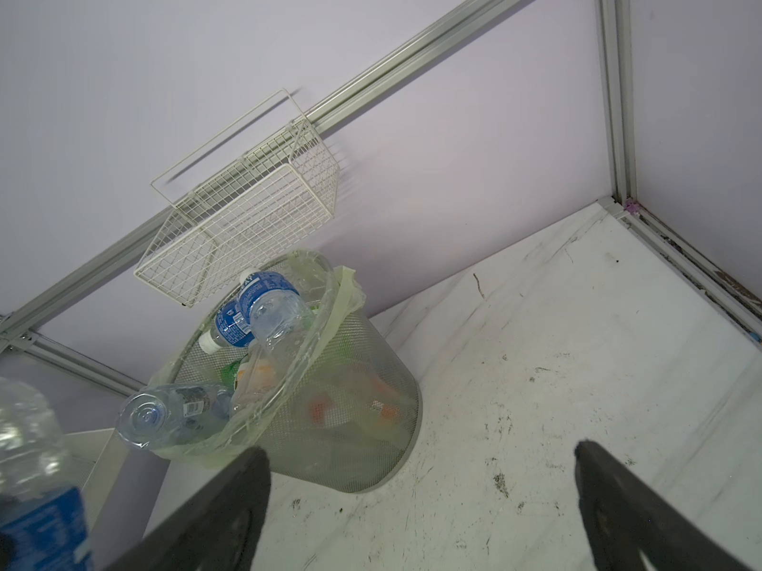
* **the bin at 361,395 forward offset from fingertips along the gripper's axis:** 9in
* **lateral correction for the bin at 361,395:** left
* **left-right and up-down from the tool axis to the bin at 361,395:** left: 3in, down: 9in
